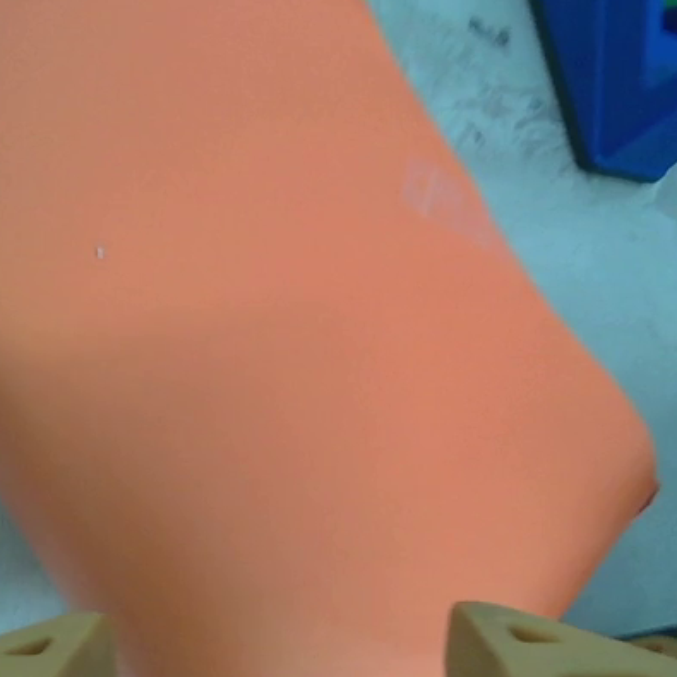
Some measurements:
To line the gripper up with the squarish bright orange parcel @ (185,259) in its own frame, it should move 0.019 m to the left and 0.034 m up.
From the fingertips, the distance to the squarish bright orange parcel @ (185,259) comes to 0.082 m.
